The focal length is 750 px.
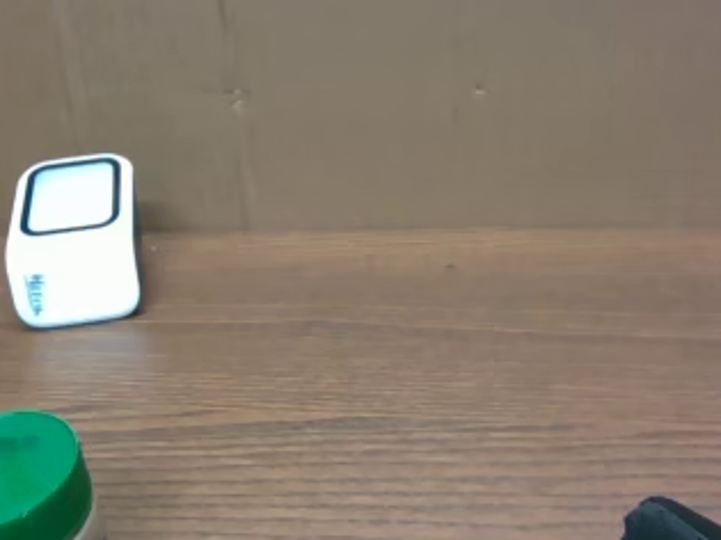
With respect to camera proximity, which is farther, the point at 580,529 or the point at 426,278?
the point at 426,278

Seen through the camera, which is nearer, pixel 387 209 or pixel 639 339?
pixel 639 339

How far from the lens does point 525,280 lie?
0.55 meters

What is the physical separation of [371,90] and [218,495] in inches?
13.81

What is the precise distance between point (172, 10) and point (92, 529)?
1.434 feet

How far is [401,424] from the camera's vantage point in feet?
1.33

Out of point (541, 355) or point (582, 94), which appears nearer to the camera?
point (541, 355)

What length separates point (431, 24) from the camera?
56.6 centimetres

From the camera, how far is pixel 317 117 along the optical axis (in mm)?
604

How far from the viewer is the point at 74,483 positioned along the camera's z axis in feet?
0.83

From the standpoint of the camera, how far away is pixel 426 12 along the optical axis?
56.3 centimetres

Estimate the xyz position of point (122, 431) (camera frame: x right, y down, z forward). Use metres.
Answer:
(-0.134, 0.091, 0.404)

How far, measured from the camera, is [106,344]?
0.49m

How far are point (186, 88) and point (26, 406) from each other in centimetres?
29.7

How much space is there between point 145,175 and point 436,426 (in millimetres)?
369

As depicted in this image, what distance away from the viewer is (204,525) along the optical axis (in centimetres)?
34.2

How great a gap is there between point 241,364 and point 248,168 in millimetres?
224

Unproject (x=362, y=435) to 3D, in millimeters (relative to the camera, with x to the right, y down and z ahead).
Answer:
(0, 88, 398)

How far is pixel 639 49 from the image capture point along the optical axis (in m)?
0.56

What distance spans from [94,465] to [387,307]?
22.5 centimetres

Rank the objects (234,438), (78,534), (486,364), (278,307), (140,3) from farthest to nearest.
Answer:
1. (140,3)
2. (278,307)
3. (486,364)
4. (234,438)
5. (78,534)

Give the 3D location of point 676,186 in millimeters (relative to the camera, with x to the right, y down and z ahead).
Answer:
(241, -65, 605)

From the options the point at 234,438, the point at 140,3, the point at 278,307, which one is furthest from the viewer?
the point at 140,3
